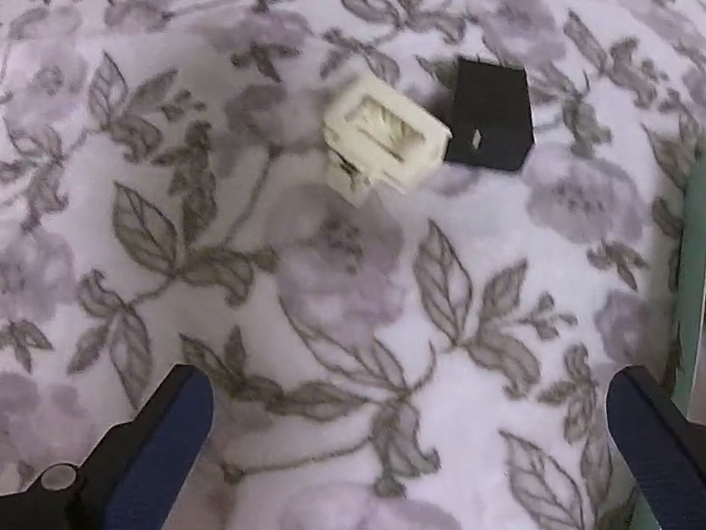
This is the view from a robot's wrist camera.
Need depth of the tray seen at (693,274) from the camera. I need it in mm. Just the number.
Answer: 223
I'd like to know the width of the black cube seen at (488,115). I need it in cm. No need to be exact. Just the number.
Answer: 4
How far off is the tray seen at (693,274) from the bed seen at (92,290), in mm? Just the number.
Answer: 287
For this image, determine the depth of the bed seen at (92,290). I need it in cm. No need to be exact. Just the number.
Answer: 20
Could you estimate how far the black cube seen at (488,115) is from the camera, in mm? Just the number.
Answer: 238
